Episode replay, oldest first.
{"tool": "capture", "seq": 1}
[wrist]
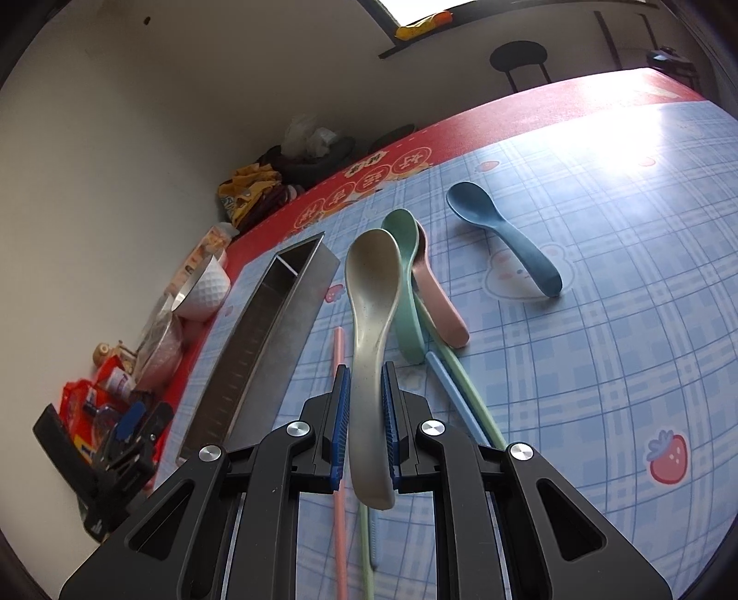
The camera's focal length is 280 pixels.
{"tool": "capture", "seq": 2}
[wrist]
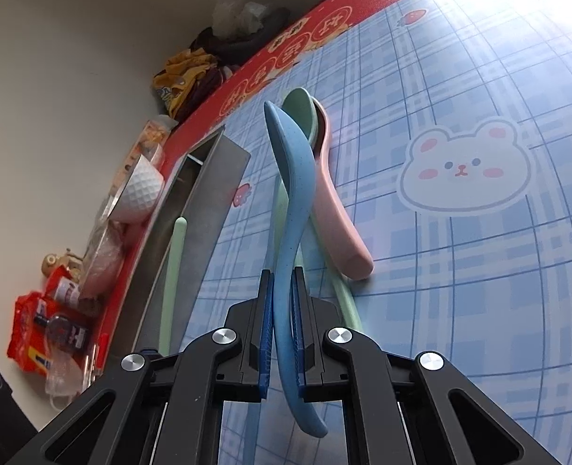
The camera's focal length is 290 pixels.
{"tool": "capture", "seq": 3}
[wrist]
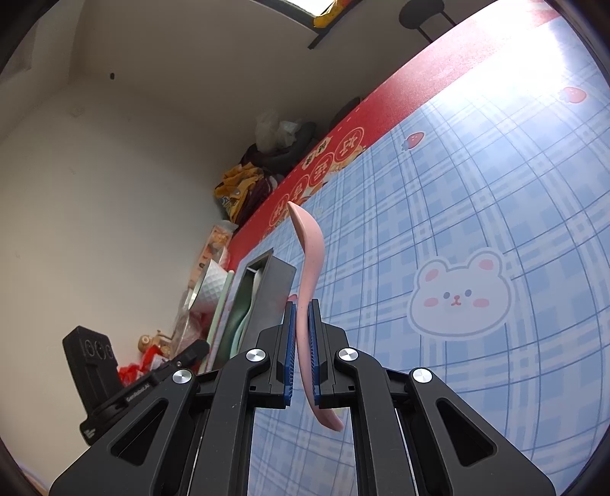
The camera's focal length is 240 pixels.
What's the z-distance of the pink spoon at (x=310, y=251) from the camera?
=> roughly 13.3 cm
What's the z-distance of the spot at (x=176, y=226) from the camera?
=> roughly 94.5 cm
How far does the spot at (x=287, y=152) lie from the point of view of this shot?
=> roughly 98.4 cm
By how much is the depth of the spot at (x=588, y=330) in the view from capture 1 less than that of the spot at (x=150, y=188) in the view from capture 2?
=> 37.7 cm
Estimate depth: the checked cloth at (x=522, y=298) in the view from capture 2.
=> roughly 7.2 cm
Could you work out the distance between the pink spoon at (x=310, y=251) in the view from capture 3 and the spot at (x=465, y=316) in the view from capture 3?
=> roughly 9.4 cm
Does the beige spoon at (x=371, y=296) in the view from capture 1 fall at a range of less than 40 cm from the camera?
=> yes
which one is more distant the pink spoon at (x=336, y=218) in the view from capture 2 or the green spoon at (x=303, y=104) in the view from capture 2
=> the green spoon
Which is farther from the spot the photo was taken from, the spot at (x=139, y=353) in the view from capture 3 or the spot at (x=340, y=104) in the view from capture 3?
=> the spot at (x=340, y=104) in the view from capture 3
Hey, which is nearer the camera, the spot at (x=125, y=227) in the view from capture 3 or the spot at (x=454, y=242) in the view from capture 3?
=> the spot at (x=454, y=242) in the view from capture 3
